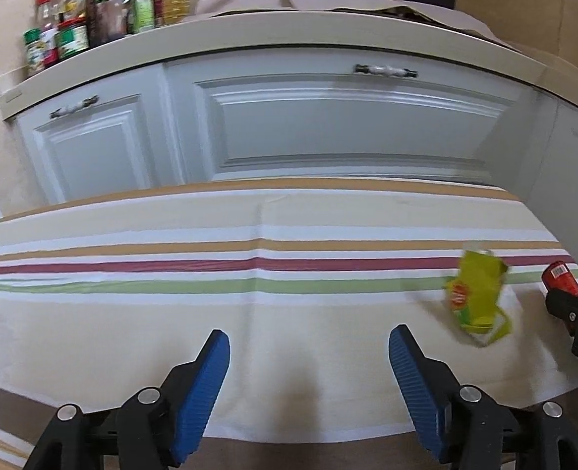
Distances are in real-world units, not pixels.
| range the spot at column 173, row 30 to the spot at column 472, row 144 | 25.2 inches |
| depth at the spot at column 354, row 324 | 6.5 inches |
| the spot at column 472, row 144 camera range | 22.5 inches |
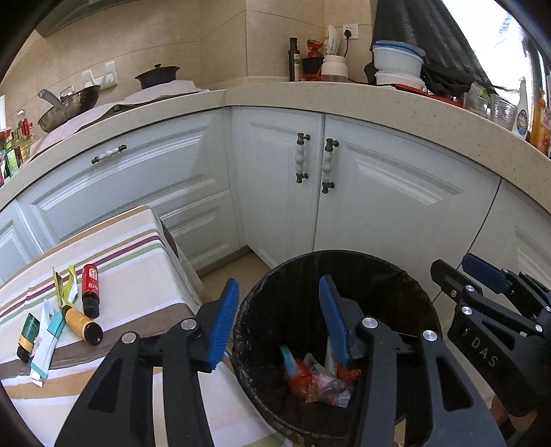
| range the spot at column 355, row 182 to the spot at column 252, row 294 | 11.0 inches |
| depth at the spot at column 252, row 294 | 10.1 inches |
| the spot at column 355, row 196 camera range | 15.6 inches |
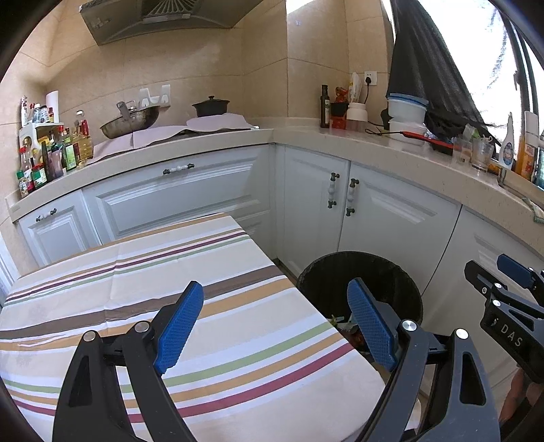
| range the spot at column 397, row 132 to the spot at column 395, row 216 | 15.4 inches |
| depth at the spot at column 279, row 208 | 38.2 inches |
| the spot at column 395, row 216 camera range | 18.8 inches |
